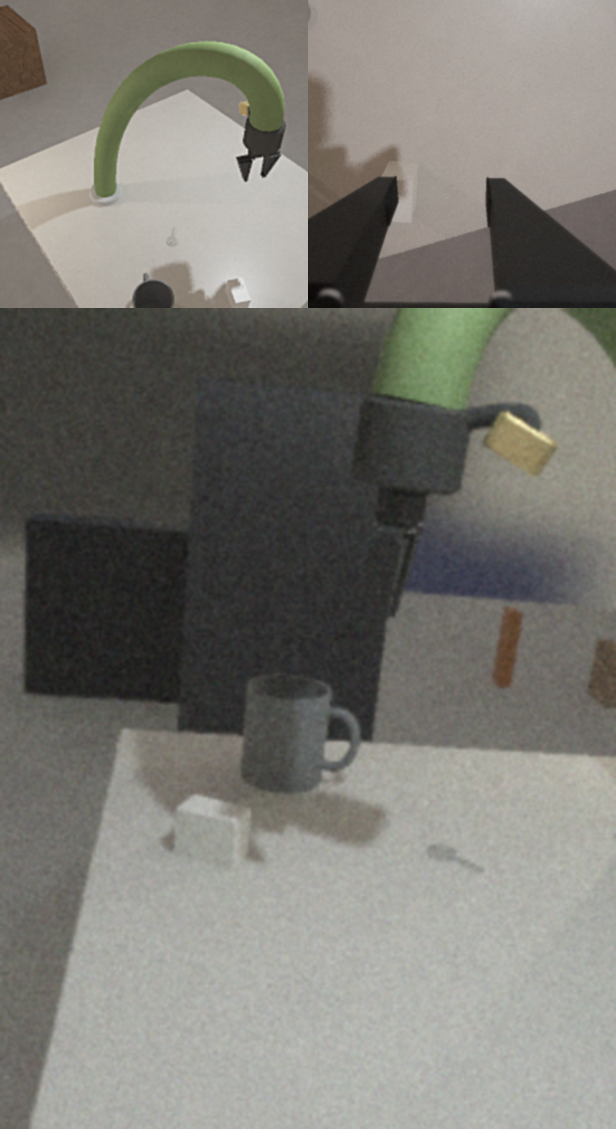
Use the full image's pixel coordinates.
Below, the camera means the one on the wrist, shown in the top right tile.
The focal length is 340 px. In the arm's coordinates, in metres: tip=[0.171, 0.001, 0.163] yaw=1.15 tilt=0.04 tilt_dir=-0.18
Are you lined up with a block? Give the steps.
Block: at (405, 188)
Going straight down, the gripper lands at: (456, 70)
Error right in the image ~ -0.055 m
Error up in the image ~ -0.118 m
Image right, in the arm's axes = (cos(yaw), sin(yaw)) = (cos(1.15), sin(1.15)) = (0.408, 0.913)
Image up, in the arm's axes = (-sin(yaw), cos(yaw)) = (-0.913, 0.408)
Move = error right * image right + error up * image up = -0.055 * (0.408, 0.913) + (-0.118) * (-0.913, 0.408) = (0.085, -0.098) m
Target = tip + move = (0.171, 0.001) + (0.085, -0.098) = (0.256, -0.097) m
Distance to move = sqrt(0.085**2 + (-0.098)**2) = 0.130 m
Lined up (within 0.02 m)? 0.130 >= 0.02, so no
